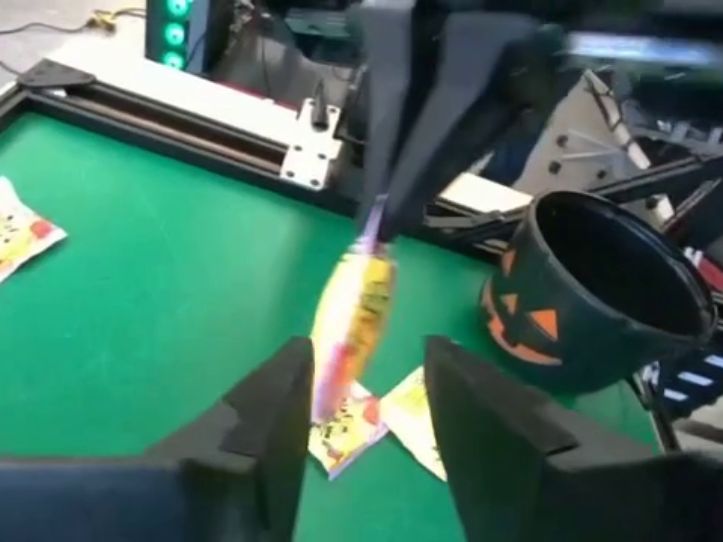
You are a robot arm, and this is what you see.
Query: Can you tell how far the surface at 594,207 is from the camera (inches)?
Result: 19.7 in or so.
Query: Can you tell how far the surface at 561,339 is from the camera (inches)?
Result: 16.2 in or so.
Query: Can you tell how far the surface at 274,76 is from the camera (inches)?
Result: 84.6 in or so.
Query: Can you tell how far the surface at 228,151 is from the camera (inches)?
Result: 21.6 in or so.
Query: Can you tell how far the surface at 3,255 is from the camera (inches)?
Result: 14.6 in or so.
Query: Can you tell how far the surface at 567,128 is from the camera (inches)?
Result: 120.5 in or so.
